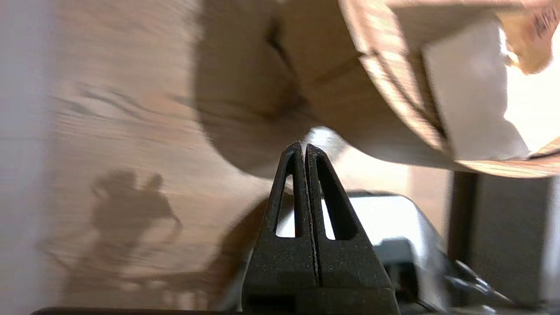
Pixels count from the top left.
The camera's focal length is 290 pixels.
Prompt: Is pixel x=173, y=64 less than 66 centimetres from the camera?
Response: No

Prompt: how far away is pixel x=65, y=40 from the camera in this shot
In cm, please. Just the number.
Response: 78.7

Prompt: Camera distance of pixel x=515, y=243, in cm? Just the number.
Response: 71.0

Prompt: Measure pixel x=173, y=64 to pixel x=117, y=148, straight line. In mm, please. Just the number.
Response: 296

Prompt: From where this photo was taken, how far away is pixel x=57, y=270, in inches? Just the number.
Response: 30.4

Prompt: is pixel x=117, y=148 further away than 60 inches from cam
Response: No

